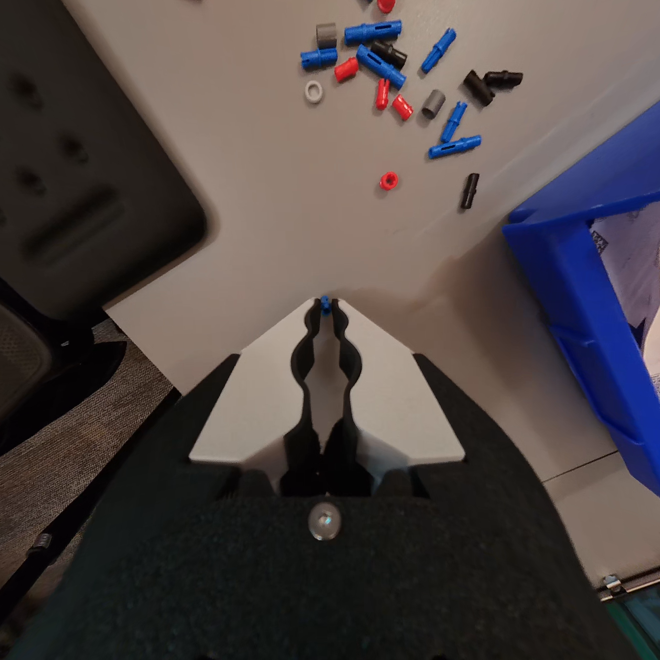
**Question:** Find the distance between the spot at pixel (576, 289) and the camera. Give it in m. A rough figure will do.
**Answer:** 0.11 meters

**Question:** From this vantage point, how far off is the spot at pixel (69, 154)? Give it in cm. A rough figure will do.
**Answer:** 11 centimeters

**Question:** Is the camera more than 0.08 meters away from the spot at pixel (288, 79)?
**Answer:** yes

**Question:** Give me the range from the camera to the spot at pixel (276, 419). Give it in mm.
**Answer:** 73 millimeters

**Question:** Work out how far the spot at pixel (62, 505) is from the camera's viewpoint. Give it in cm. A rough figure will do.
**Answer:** 112 centimeters

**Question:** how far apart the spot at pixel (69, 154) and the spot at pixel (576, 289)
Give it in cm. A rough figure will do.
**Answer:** 22 centimeters

